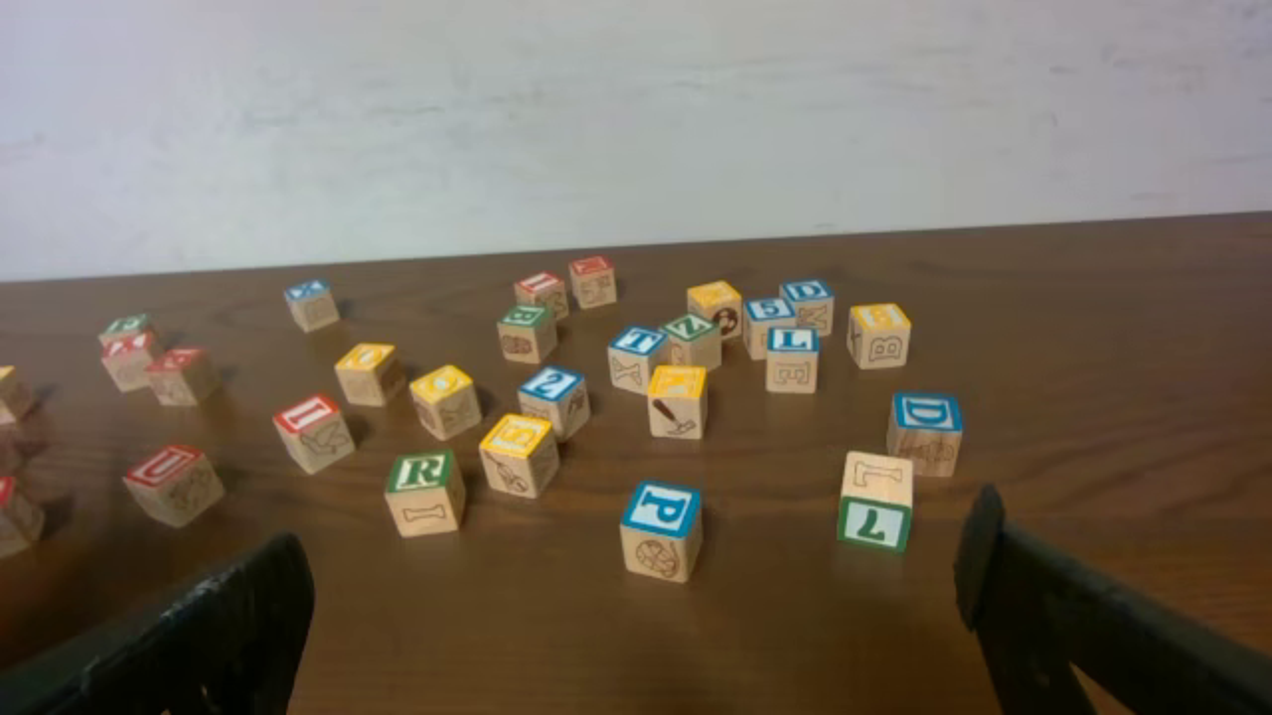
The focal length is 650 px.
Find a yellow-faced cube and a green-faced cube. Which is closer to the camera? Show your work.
Yellow-faced cube: at (877, 320), depth ≈ 40.4 cm
Green-faced cube: at (426, 479), depth ≈ 31.7 cm
Depths: 31.7 < 40.4
Closer: green-faced cube
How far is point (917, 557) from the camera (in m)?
0.289
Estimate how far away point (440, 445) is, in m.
0.388
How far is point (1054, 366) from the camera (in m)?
0.400
